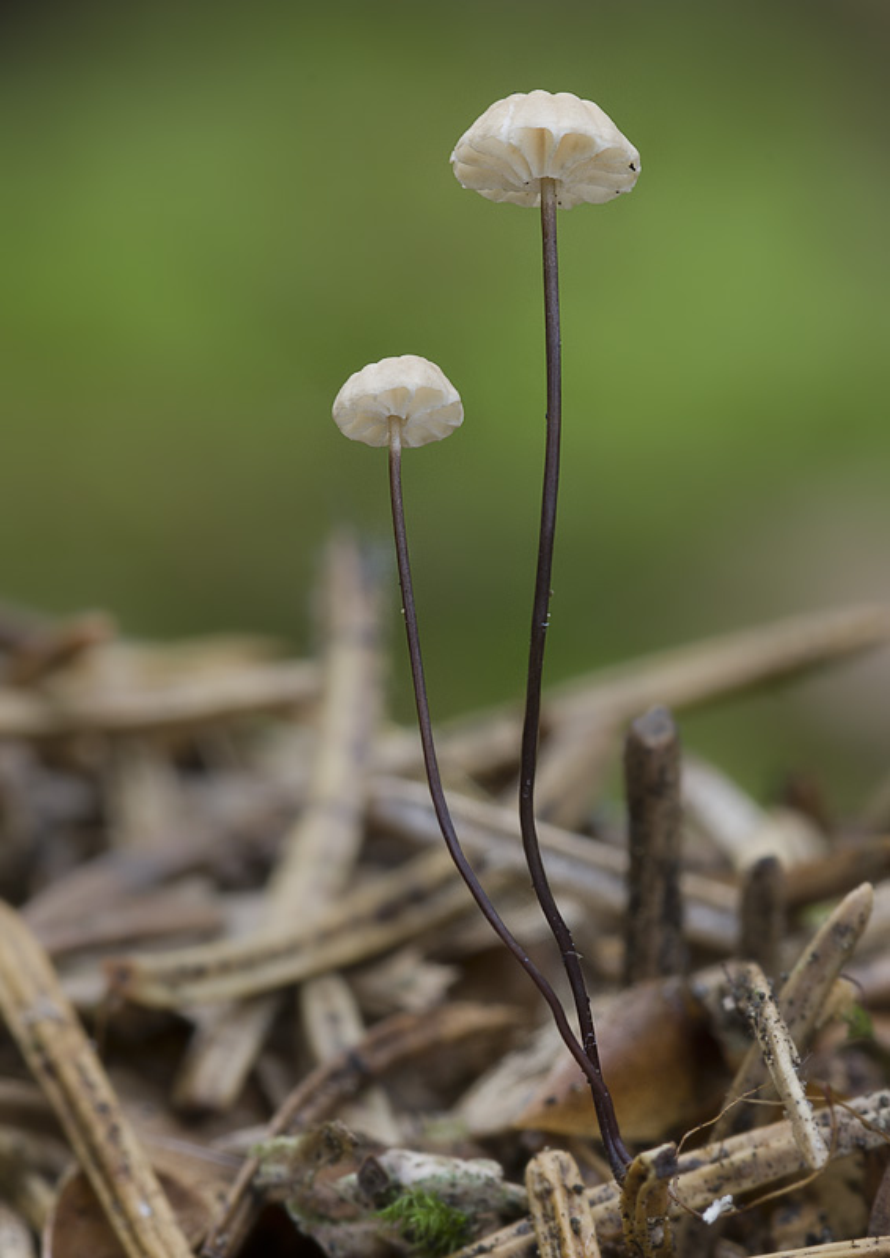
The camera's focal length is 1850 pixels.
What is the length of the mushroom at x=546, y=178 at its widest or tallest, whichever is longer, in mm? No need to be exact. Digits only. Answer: 26
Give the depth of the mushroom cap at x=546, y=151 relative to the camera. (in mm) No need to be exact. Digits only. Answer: 45
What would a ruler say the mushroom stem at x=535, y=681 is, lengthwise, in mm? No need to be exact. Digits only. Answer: 24
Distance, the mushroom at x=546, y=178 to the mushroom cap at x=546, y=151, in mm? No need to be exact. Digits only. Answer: 1
